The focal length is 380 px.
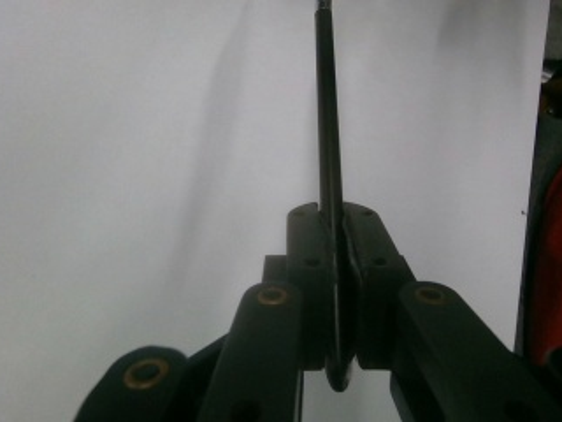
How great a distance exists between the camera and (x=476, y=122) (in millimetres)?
194

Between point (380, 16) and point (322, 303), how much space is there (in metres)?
0.189

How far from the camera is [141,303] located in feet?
0.451

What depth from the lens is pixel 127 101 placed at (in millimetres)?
166

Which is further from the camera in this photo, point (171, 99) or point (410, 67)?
point (410, 67)

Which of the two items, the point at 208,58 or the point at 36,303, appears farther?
the point at 208,58

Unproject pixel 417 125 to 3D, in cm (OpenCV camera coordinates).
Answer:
(6.8, -4.2, 18.7)

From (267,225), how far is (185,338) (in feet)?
0.172

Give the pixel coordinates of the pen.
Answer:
(327, 123)

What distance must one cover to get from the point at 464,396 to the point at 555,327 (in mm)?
208

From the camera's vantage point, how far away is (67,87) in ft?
0.536

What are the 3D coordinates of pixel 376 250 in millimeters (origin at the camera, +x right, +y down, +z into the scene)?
(21, 9, 84)

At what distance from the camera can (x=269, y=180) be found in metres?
0.163

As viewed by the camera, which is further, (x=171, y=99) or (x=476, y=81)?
(x=476, y=81)

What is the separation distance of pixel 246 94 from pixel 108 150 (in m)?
0.065

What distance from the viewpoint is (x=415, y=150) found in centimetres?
18.2

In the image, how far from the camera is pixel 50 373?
0.411 feet

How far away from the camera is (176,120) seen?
166 millimetres
